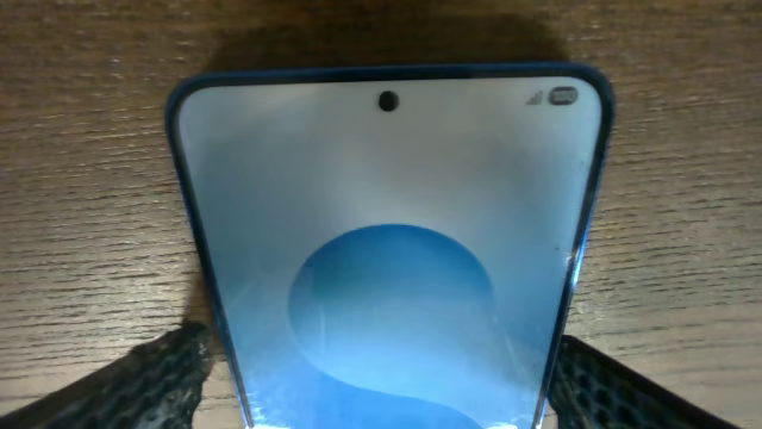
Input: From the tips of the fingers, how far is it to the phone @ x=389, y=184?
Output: The gap is 4.7 cm.
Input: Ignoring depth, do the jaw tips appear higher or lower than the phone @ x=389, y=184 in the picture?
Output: In the picture, the jaw tips appear lower than the phone @ x=389, y=184.
